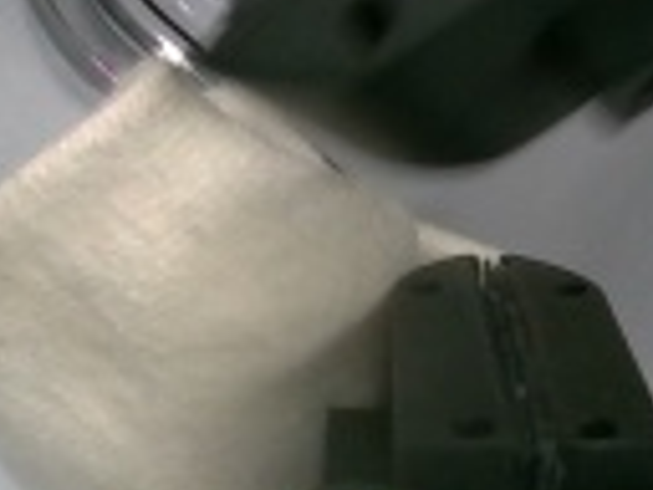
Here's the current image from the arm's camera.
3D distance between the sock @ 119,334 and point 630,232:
8.7cm
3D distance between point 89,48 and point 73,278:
5.8cm
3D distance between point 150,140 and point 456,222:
6.5cm
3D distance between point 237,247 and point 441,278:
1.7cm
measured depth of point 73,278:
8.7cm
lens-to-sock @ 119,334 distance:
8.7cm
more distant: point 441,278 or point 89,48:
point 89,48
